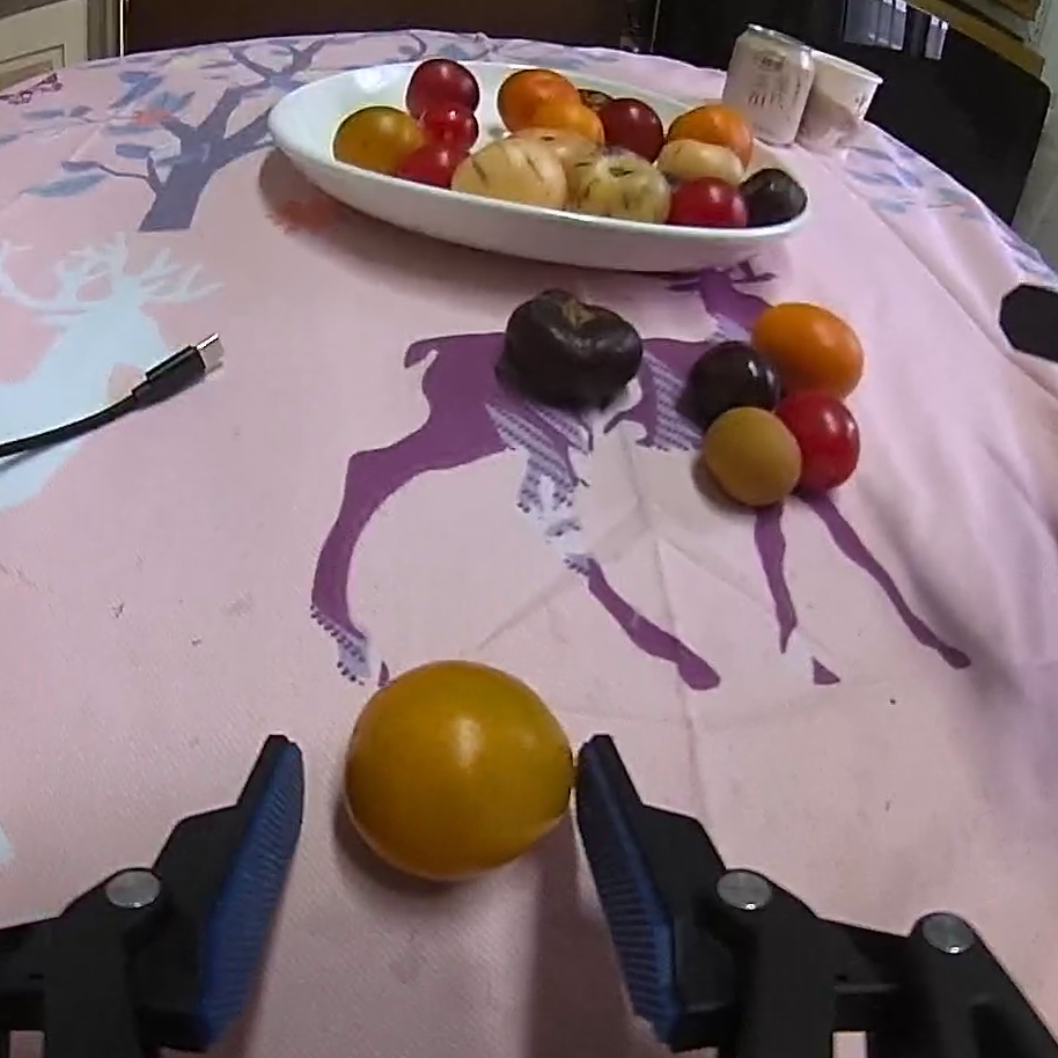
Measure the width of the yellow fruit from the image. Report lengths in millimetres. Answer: Just about 37 millimetres.
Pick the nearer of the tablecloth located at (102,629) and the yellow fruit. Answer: The closer one is the yellow fruit.
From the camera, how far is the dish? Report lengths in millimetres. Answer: About 224 millimetres from the camera.
